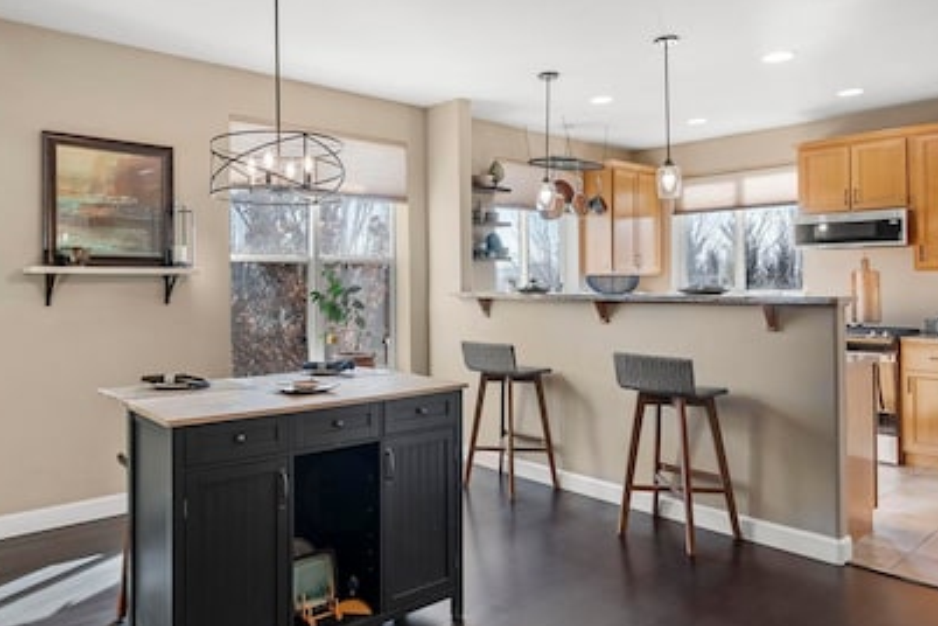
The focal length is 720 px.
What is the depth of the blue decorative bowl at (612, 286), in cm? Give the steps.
Opposite edges: (585, 283), (639, 283)
Actual size: about 32.7 cm
Size in the image = 639 - 585 = 54 px
Depth = focal length * actual size / size in the image = 720 * 32.7 / 54 = 436.0 cm
